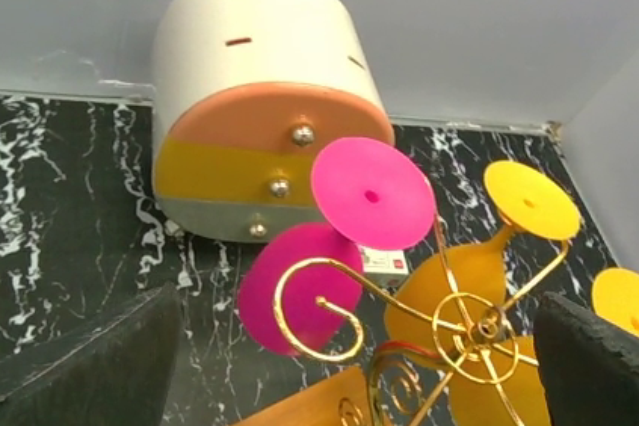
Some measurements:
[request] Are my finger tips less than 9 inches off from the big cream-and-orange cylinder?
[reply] No.
